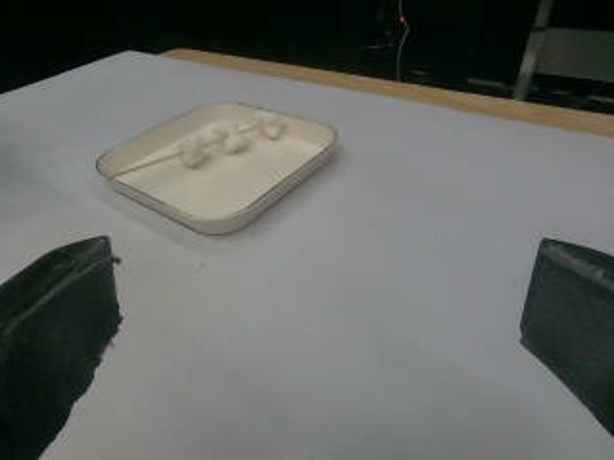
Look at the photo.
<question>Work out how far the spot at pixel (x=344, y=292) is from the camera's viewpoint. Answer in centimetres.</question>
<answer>22.4</answer>
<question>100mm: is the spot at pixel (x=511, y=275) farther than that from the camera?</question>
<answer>yes</answer>
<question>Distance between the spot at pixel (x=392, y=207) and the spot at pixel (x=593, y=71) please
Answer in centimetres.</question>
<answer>158.3</answer>
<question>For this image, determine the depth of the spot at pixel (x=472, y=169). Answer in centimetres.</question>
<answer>31.5</answer>
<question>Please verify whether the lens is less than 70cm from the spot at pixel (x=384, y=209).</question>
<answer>yes</answer>
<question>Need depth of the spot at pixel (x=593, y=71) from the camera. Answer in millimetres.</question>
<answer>1471</answer>
